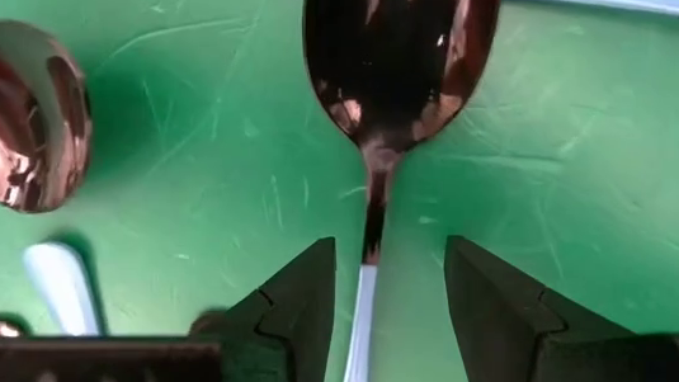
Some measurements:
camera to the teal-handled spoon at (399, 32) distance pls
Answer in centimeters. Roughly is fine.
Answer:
9 cm.
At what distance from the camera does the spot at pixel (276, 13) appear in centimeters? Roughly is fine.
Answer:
11 cm.
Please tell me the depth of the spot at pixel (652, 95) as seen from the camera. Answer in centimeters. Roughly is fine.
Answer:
10 cm.
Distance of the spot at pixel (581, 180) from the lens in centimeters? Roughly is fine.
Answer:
11 cm.
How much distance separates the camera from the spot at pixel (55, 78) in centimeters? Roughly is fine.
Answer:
9 cm.
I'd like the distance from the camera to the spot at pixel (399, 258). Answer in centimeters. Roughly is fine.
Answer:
12 cm.
